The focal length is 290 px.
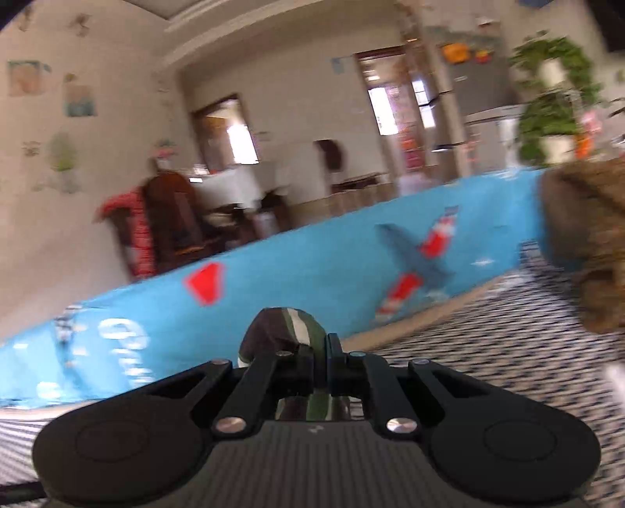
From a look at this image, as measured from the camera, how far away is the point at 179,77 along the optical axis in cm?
297.2

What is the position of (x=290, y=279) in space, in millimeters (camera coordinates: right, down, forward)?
(-34, 11, 405)

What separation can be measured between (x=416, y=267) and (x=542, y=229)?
9.31 inches

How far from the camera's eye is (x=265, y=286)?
1.324 feet

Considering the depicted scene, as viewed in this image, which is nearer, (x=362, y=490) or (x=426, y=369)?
(x=362, y=490)

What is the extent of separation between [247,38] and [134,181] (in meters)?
2.766

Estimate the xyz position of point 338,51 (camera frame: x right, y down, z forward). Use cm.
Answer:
(32.2, -301.0, 315.2)

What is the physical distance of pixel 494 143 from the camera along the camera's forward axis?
1.227 meters

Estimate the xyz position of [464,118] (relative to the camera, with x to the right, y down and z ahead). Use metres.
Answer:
(0.971, -0.996, 1.527)

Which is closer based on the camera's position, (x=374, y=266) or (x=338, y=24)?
(x=374, y=266)

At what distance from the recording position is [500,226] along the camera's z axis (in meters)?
0.407

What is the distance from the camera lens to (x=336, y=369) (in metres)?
0.093

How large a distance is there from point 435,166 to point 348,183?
804 millimetres

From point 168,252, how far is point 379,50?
3.824 metres

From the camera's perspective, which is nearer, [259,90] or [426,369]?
[426,369]

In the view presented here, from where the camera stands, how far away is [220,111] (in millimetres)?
3640

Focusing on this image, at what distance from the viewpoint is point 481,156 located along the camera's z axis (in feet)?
4.822

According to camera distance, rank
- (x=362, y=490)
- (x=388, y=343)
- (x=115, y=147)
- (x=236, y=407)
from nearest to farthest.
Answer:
1. (x=362, y=490)
2. (x=236, y=407)
3. (x=388, y=343)
4. (x=115, y=147)

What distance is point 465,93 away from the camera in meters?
1.450

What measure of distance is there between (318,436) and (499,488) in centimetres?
3.8

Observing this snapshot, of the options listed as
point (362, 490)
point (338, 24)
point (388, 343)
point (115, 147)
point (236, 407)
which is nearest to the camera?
point (362, 490)

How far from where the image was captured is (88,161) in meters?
1.494

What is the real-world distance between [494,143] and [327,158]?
1439 millimetres
